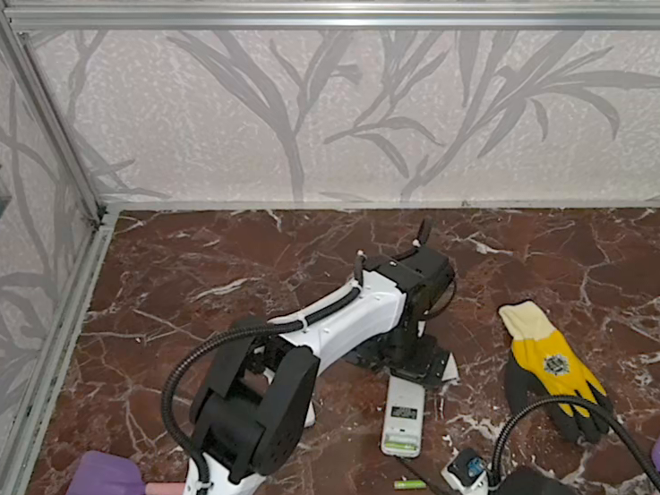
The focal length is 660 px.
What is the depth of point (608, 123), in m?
1.157
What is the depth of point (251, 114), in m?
1.132
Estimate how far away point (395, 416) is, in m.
0.956
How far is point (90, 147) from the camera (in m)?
1.178
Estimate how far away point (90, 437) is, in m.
0.962
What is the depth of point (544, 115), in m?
1.150
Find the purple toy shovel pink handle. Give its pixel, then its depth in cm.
(96, 467), 91.6 cm
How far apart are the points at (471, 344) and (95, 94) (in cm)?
74.5
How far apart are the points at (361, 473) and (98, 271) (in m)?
0.600
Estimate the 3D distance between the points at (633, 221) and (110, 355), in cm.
95.0
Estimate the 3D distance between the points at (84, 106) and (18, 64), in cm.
12.2
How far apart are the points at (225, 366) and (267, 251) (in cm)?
58.4
